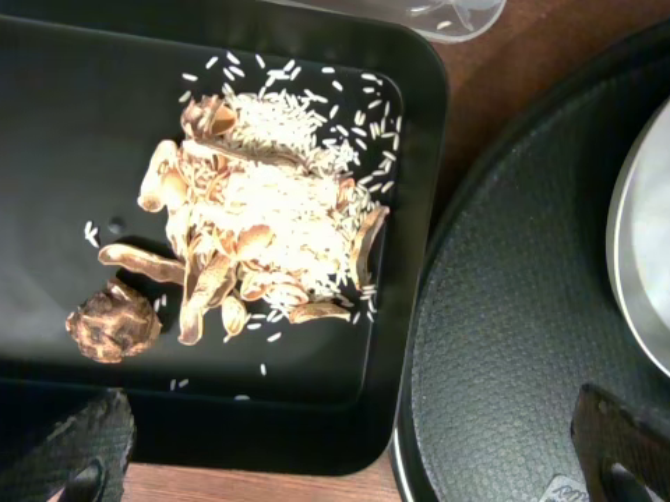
Prompt: How far into the scene is the surface at (490,133), counting from the camera? Round it.
Response: 0.21 m

Prompt: Depth of the surface at (539,375) from the viewer? Round it.
Response: 0.23 m

Prompt: Is the surface at (9,227) in excess of 0.09 m from the lens? Reply YES or NO.
Response: YES

